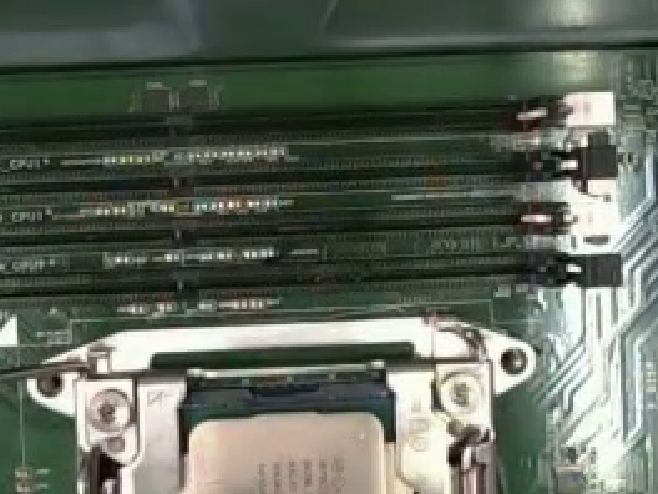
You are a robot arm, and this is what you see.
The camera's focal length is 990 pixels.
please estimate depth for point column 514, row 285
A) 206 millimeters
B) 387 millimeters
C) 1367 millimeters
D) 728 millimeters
A
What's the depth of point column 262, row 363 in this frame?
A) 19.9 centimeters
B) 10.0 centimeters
A
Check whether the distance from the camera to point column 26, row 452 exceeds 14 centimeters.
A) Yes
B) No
A
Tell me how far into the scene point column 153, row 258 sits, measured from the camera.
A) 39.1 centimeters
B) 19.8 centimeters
B
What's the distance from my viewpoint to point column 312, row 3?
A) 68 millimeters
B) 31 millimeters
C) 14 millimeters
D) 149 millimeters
D
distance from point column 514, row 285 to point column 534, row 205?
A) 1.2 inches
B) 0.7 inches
B
